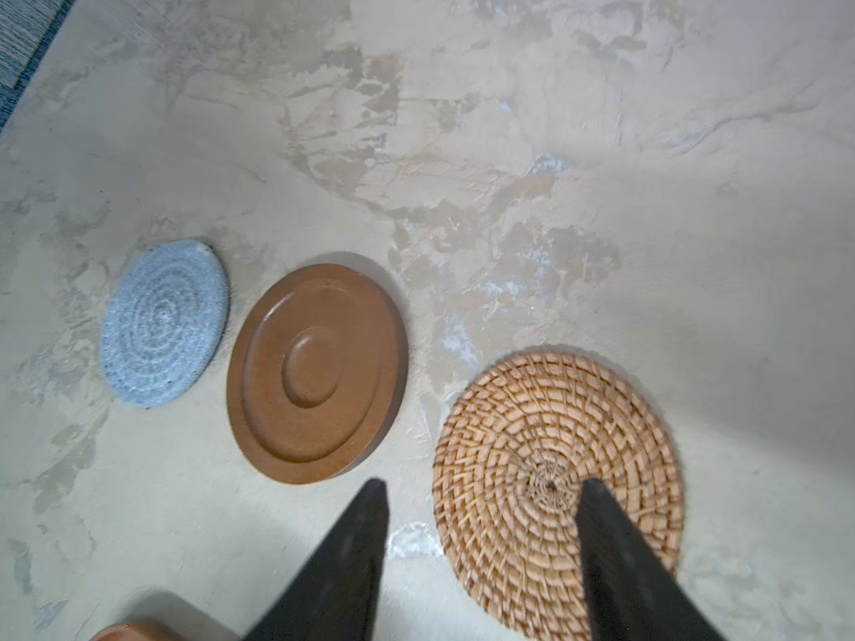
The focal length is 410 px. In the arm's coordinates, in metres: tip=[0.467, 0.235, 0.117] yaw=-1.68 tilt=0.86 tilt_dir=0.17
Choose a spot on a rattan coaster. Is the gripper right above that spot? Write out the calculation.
Rattan coaster: pixel (551, 422)
Spot straight below the gripper: (542, 474)
Offset right in the image ~ 0.006 m
Offset up in the image ~ 0.020 m
Image right, in the arm's axes = (cos(yaw), sin(yaw)) = (cos(-1.68), sin(-1.68)) = (-0.109, -0.994)
Image up, in the arm's axes = (-sin(yaw), cos(yaw)) = (0.994, -0.109)
Move = offset right * image right + offset up * image up = 0.006 * (-0.109, -0.994) + 0.020 * (0.994, -0.109) = (0.019, -0.008) m
Target = tip + move = (0.467, 0.235) + (0.019, -0.008) = (0.486, 0.227) m
Distance to move = sqrt(0.019**2 + (-0.008)**2) = 0.021 m
Lined up (within 0.02 m)? 0.021 >= 0.02, so no
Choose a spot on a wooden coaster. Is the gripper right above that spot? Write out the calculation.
Wooden coaster: pixel (316, 380)
Spot straight below the gripper: (542, 474)
Offset right in the image ~ -0.120 m
Offset up in the image ~ 0.041 m
Image right, in the arm's axes = (cos(yaw), sin(yaw)) = (cos(-1.68), sin(-1.68)) = (-0.109, -0.994)
Image up, in the arm's axes = (-sin(yaw), cos(yaw)) = (0.994, -0.109)
Move = offset right * image right + offset up * image up = -0.120 * (-0.109, -0.994) + 0.041 * (0.994, -0.109) = (0.054, 0.115) m
Target = tip + move = (0.467, 0.235) + (0.054, 0.115) = (0.521, 0.350) m
Distance to move = sqrt(0.054**2 + 0.115**2) = 0.127 m
Lined up (within 0.02 m)? 0.127 >= 0.02, so no
